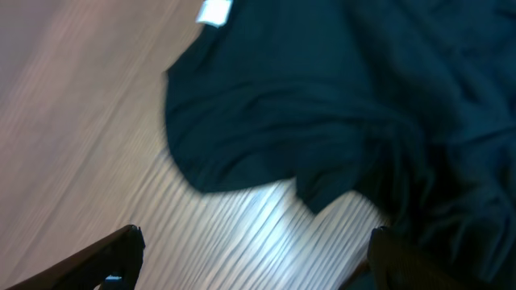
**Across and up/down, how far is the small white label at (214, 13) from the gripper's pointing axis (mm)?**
48 millimeters to the left; 83 millimeters up

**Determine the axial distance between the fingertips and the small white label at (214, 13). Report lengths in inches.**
about 9.9 inches

